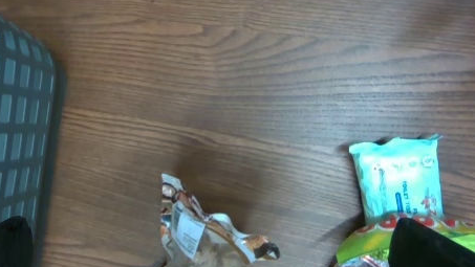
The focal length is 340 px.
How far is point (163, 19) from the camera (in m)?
0.412
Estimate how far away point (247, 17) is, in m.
0.394
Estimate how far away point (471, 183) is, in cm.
34.3
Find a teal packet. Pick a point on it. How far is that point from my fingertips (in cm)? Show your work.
Where the fingertips would meet: at (202, 237), depth ~ 9.5 cm
Teal packet: at (396, 164), depth ~ 32.4 cm
Ahead = object depth - fingertip depth = 32.4 - 9.5 = 22.9 cm
Right of the fingertips ~ 18.3 cm
Down from the fingertips ~ 1.2 cm
Distance = sqrt(ahead**2 + right**2 + down**2) = sqrt(22.9**2 + 18.3**2 + 1.2**2) = 29.3 cm
